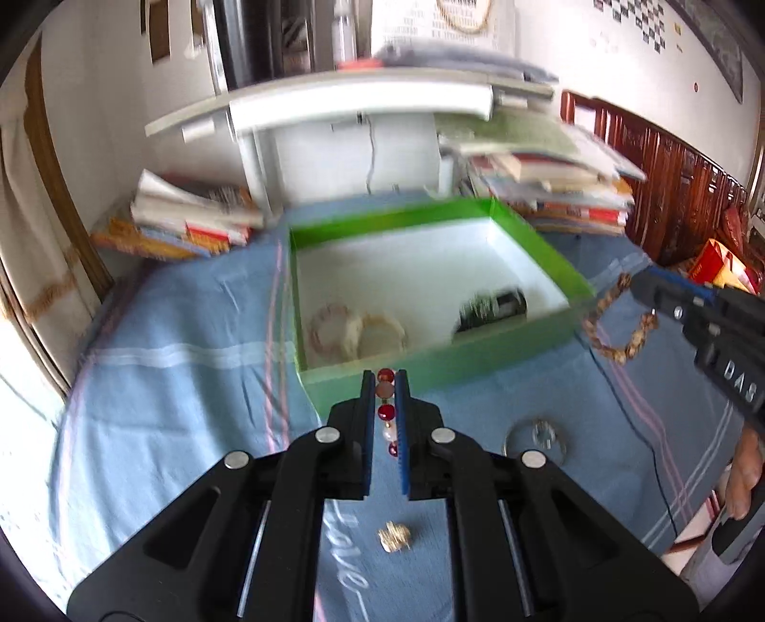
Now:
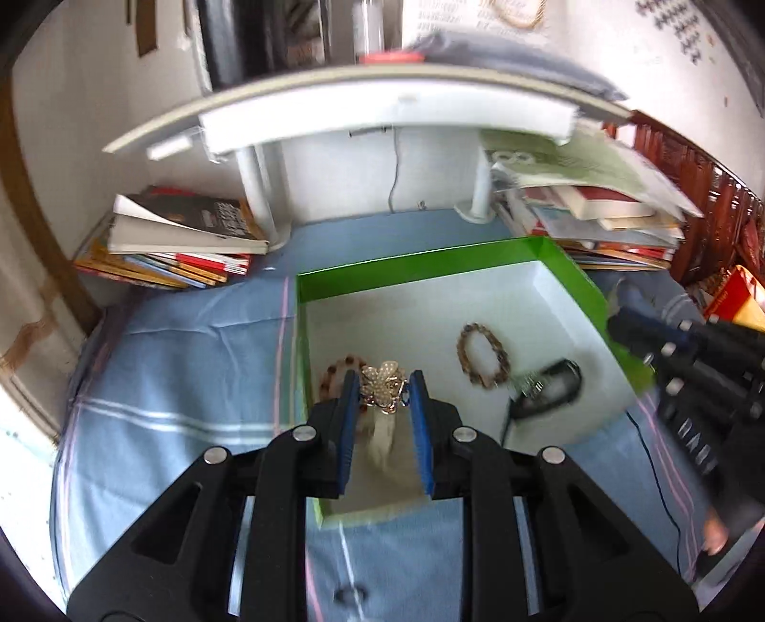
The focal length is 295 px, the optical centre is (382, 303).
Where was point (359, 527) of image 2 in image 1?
hidden
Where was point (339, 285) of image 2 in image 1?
[322, 236]
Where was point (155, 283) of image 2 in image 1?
[165, 254]
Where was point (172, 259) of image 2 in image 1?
[183, 229]
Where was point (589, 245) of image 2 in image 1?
[535, 206]
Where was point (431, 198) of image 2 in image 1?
[403, 181]
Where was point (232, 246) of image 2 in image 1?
[234, 217]
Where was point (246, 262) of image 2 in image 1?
[246, 235]
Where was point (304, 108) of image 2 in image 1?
[299, 101]
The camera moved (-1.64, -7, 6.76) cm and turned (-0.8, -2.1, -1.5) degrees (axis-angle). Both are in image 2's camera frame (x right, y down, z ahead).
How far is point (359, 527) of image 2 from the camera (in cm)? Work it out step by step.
Match in image 1: hidden, so can't triangulate
Depth ≈ 17.2 cm
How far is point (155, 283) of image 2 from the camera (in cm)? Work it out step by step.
Match in image 1: (165, 254)
Lens distortion: too large to triangulate
Depth ≈ 33.8 cm
